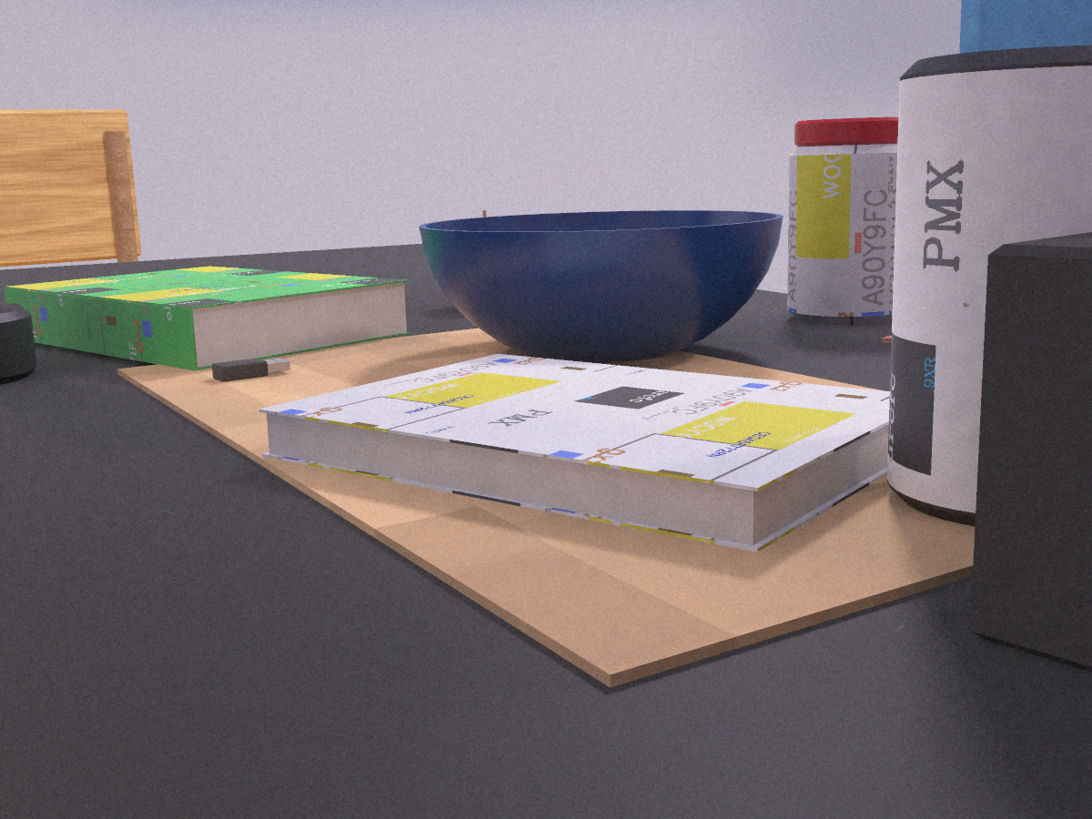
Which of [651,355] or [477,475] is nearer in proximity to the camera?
[477,475]

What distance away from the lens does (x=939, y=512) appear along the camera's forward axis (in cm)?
31.7

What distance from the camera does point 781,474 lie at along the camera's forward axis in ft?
1.003

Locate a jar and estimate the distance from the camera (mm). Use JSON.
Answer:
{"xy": [843, 220], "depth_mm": 677}

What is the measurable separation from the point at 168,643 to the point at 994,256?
0.192 meters

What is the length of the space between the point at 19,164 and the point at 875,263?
130.1cm

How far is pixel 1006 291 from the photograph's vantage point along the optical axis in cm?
23.0

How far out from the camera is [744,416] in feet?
1.229

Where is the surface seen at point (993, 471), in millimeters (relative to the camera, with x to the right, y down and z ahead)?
(91, 13, 238)

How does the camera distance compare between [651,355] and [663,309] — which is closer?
[663,309]

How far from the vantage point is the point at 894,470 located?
331 mm

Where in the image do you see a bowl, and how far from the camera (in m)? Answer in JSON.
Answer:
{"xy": [601, 278], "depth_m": 0.524}

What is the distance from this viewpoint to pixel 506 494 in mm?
348

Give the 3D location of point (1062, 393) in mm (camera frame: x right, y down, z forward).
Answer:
(99, -3, 224)

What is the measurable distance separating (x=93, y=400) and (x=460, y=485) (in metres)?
0.256

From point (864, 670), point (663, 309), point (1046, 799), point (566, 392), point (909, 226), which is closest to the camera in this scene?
point (1046, 799)

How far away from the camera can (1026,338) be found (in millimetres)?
228

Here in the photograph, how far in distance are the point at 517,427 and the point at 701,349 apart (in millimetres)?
274

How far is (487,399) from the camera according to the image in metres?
0.412
